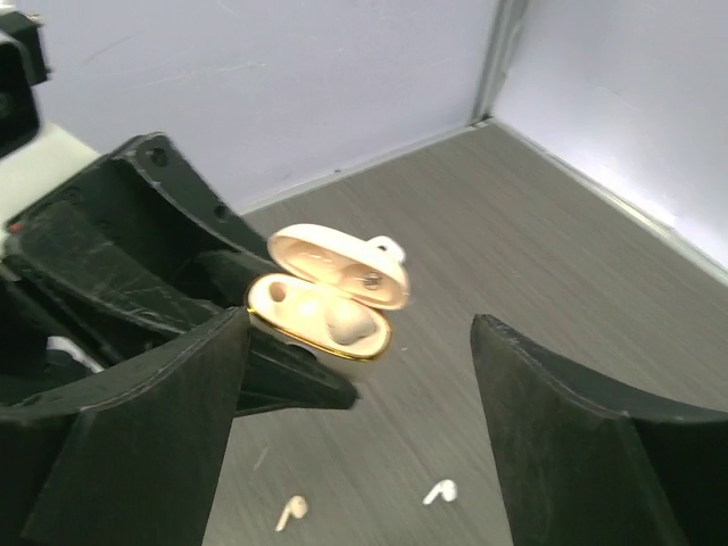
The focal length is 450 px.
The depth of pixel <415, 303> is 0.538 m.
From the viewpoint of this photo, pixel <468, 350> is 0.499 m away.
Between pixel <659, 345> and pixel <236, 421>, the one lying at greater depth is pixel <659, 345>.
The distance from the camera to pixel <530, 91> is 0.781 m.
